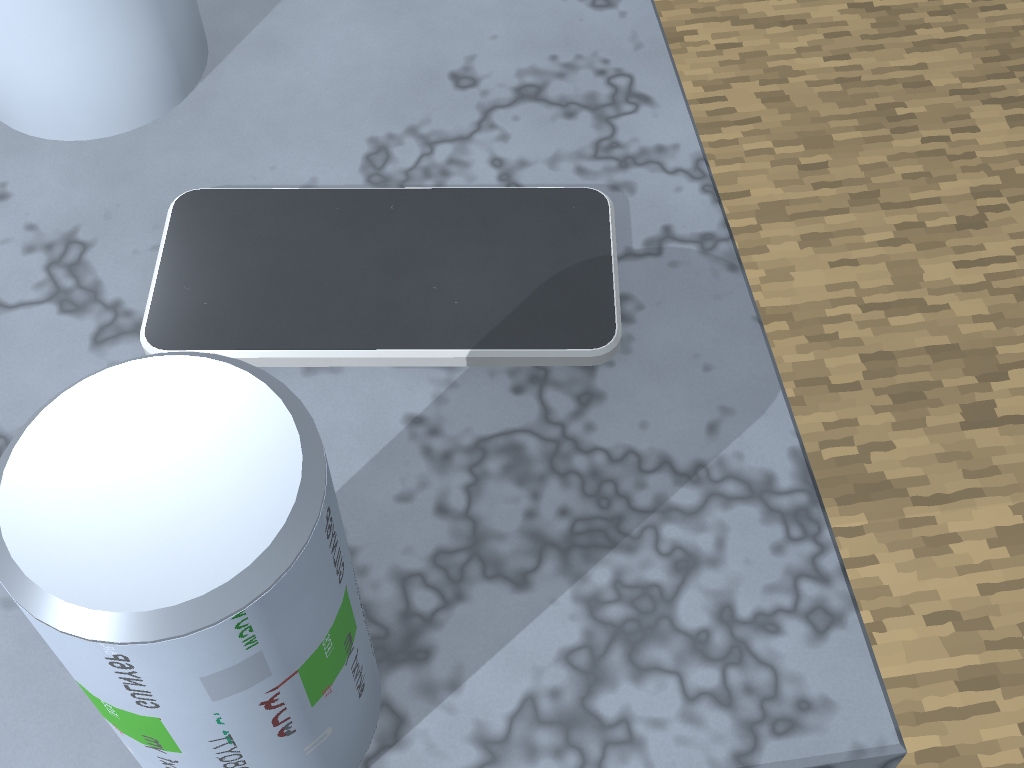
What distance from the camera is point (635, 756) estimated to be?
0.326 metres

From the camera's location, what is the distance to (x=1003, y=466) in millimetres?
1393

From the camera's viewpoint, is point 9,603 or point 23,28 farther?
point 23,28

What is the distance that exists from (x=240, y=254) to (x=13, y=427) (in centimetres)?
9.3

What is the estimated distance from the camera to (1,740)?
330 millimetres

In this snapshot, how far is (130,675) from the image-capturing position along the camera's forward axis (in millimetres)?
232

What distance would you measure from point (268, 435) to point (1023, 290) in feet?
4.868

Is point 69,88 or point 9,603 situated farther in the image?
point 69,88

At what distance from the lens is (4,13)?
0.420 metres

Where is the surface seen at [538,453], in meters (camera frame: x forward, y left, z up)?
(0.382, -0.008, -0.022)

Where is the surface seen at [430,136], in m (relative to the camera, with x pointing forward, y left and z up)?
(0.467, 0.031, 0.095)

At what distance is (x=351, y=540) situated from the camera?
36.5 centimetres

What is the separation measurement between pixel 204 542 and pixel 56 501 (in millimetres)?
31

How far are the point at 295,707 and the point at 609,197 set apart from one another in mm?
242

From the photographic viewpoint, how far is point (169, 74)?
18.36 inches

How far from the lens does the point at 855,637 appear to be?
34.5 cm
